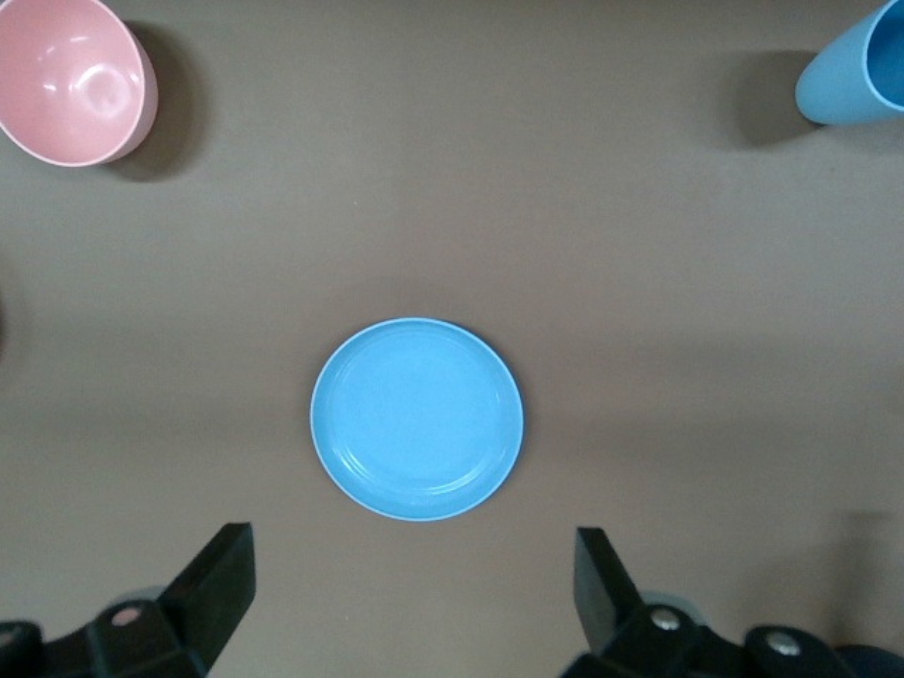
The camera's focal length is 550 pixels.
Give the fingertip-relative position of the blue cup, gripper frame. A rough figure will do. Write numbers in words.

right twelve inches, up nine inches and forward ten inches

What's the left-right separation from the fingertips to the blue plate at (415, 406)? A rough figure will do. Write numbers in words.

left one inch

Does the TCP fall short of the blue plate after 30 inches along its heading? Yes or no?

no

